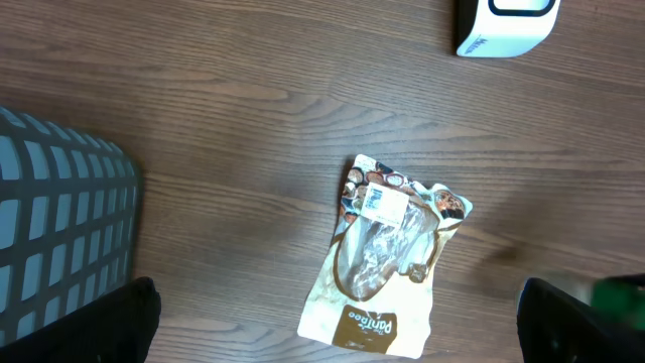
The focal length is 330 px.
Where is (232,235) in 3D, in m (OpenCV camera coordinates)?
(-0.110, 0.063, 0.388)

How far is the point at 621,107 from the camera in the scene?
421 millimetres

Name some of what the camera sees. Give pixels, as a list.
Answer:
- grey mesh basket [60, 232]

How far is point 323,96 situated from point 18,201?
0.958 ft

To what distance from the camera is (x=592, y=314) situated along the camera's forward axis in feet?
0.23

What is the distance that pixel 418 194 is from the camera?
379 millimetres

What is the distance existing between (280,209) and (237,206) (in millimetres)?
51

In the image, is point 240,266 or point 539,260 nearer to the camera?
point 240,266

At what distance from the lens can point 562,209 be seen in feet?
1.38

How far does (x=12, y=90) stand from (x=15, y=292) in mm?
298

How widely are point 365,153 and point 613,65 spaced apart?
0.34m

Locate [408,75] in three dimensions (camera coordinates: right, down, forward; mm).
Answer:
(101, -130, 396)

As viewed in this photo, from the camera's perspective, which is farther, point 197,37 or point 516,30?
point 197,37

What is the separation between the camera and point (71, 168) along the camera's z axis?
223 mm

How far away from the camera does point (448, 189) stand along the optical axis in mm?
404

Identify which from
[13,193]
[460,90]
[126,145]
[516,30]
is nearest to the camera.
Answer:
[13,193]

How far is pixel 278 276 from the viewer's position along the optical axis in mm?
395

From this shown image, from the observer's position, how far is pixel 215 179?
0.38 metres
